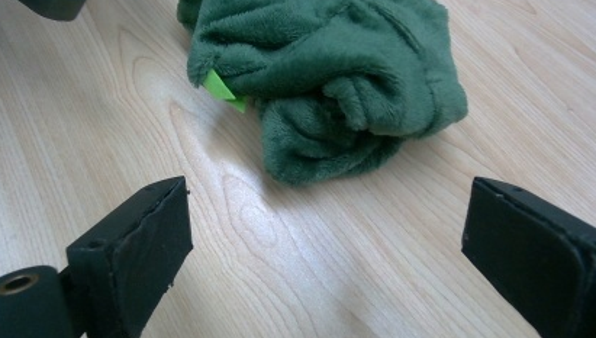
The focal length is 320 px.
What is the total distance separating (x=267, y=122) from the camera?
14.4 cm

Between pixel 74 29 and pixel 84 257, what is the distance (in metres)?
0.204

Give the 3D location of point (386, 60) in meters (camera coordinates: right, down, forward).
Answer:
(0.039, -0.047, 0.137)

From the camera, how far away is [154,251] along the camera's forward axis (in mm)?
73

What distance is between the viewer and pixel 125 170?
16.2 centimetres

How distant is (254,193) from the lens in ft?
0.535

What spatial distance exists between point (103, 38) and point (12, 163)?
0.092 m

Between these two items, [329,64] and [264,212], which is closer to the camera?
[329,64]

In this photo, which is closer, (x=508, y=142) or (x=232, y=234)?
(x=232, y=234)

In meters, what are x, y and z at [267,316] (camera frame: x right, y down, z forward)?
(-0.013, 0.065, 0.138)

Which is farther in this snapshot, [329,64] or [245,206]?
[245,206]

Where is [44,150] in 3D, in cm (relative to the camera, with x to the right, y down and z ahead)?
(-13.1, -1.0, 16.3)

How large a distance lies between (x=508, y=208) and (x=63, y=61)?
234 millimetres

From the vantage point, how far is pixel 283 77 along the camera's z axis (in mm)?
136

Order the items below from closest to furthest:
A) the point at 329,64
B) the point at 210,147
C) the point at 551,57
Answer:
the point at 329,64 < the point at 210,147 < the point at 551,57

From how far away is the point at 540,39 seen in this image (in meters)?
0.239

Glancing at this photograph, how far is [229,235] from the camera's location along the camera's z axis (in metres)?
0.152

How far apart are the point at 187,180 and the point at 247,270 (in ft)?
0.181

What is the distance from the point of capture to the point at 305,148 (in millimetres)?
143

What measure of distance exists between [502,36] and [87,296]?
0.292 meters

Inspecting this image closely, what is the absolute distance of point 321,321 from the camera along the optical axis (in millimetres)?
140

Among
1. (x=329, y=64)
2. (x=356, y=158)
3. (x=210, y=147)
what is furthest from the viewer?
(x=210, y=147)

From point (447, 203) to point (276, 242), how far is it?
95mm
